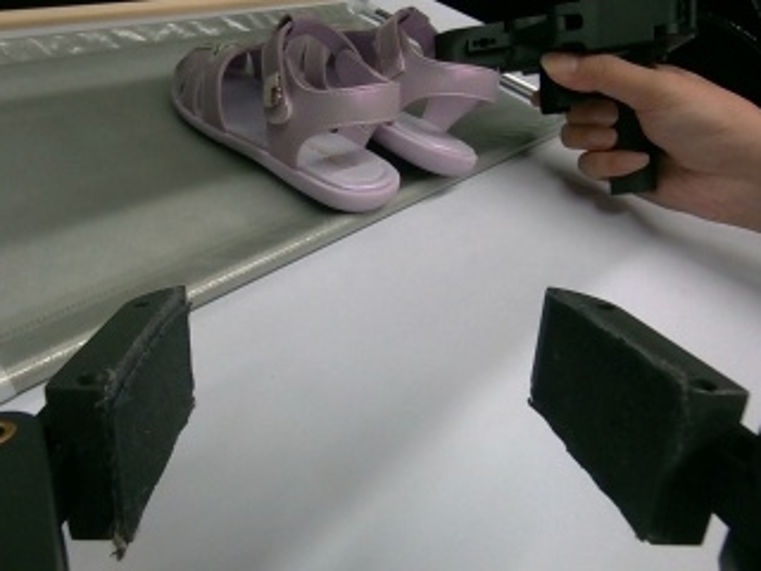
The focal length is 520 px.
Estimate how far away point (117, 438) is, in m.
0.07
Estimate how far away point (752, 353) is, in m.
0.26
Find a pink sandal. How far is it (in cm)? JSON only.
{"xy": [296, 124], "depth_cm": 24.9}
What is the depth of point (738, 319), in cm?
27.5
